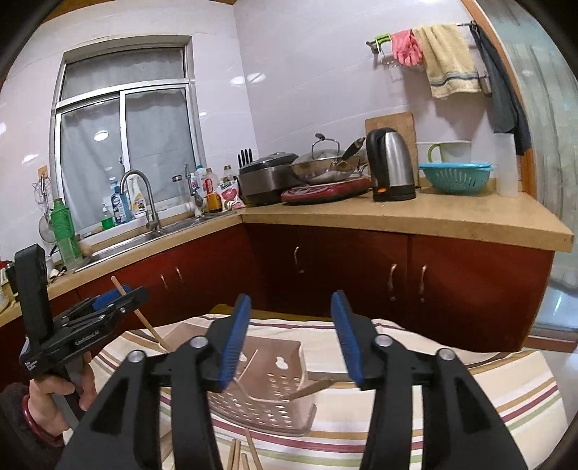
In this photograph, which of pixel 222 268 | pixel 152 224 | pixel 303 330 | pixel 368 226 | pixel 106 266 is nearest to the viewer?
pixel 303 330

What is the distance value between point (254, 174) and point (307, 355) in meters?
0.86

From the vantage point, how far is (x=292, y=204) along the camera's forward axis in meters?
0.92

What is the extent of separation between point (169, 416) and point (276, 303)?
78.2 centimetres

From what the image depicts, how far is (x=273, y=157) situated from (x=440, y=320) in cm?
98.3

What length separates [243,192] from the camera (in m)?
1.10

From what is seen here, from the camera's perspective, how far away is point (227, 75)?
1345mm

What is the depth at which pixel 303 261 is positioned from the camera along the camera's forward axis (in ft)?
2.49

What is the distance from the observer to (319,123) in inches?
45.33

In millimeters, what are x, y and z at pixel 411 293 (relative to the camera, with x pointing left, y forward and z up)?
(-303, 488, -125)

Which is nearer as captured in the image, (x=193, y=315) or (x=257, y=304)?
(x=193, y=315)

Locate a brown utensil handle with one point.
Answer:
(311,389)

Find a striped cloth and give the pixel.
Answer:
[518, 392]

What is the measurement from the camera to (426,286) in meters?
0.45

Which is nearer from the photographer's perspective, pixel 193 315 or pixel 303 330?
pixel 303 330

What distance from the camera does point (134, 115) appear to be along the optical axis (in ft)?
3.54

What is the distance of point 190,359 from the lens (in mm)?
64

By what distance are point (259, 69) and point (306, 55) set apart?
492mm

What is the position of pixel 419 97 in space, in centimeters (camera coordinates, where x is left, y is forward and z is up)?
(-57.4, 69.7, 65.2)
